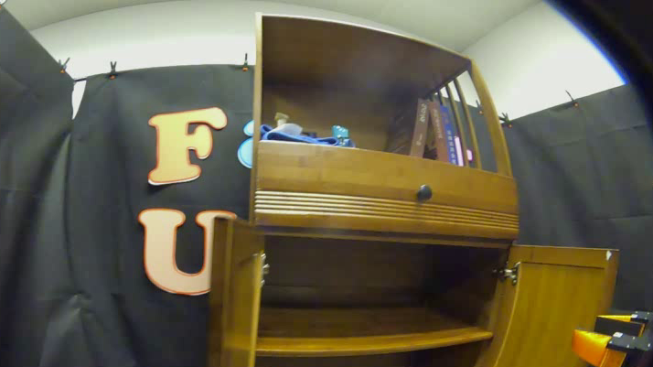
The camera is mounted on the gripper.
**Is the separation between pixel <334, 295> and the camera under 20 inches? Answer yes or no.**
no

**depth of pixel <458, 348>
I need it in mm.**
612 millimeters

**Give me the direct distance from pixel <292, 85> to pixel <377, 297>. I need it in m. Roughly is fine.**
0.69 meters

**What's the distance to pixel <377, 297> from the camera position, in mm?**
763 millimeters

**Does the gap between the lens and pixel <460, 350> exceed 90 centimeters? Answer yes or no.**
no

